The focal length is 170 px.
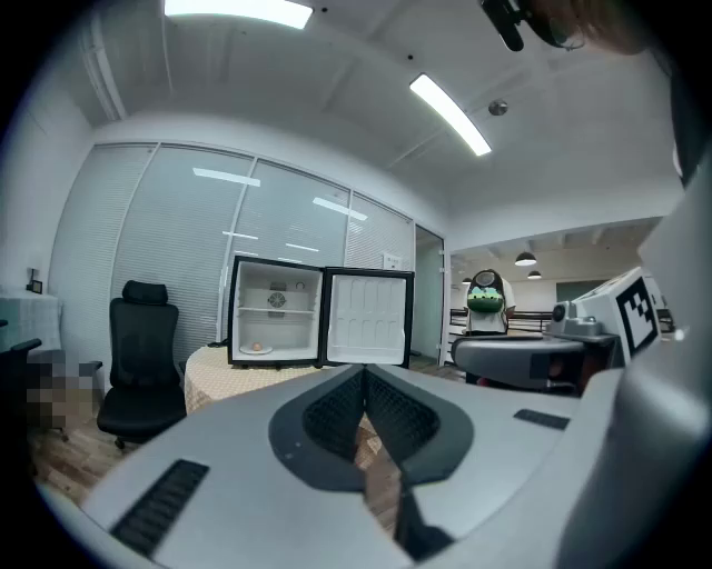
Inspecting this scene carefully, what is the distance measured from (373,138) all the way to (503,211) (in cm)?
236.7

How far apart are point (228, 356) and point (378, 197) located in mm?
2234

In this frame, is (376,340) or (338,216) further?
(338,216)

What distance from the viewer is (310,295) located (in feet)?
3.017

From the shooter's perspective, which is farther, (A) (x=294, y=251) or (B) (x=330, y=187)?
(B) (x=330, y=187)

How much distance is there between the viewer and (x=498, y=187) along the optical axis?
83.17 inches

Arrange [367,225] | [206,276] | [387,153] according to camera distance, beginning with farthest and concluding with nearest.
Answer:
[387,153], [367,225], [206,276]

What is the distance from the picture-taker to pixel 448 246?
9.517ft

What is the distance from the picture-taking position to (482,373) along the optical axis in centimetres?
10.0

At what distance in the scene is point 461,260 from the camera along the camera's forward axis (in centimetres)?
299.3

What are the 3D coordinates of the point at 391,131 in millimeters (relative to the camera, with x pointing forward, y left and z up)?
(2015, -508, 2336)

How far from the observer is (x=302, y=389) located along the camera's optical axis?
0.074 meters

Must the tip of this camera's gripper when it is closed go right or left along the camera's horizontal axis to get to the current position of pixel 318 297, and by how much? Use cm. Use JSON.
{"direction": "left", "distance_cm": 19.4}

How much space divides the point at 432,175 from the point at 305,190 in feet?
8.212

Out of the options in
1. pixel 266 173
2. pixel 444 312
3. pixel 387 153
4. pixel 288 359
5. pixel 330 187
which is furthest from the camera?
pixel 444 312

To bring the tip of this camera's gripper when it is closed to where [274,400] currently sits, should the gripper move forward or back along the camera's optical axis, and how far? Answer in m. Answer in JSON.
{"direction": "back", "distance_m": 0.048}

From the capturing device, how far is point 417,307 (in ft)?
8.390

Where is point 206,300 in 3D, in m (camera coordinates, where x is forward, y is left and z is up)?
(1.069, 1.209, -0.133)

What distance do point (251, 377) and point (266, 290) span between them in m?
0.453

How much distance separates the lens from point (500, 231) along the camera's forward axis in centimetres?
211.9

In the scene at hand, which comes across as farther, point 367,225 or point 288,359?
point 367,225

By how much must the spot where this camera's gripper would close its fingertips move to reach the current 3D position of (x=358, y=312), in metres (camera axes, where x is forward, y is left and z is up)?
(0.630, 0.004, -0.076)

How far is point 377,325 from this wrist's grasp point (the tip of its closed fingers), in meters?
0.635

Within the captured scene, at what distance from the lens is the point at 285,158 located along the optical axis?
143.3 cm

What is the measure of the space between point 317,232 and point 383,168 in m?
1.517

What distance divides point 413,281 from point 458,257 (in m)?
2.864

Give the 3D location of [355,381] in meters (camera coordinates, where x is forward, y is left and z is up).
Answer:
(0.094, 0.001, -0.060)
